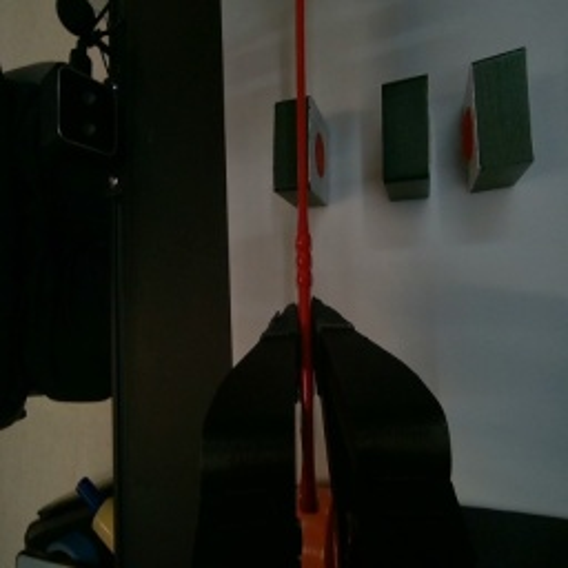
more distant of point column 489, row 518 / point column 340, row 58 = Point column 340, row 58.
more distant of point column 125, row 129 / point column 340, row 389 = Point column 125, row 129.
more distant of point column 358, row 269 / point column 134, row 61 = Point column 134, row 61.
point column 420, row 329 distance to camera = 0.19 m.
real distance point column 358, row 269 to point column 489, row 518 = 0.12 m.
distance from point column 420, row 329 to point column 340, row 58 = 0.13 m.
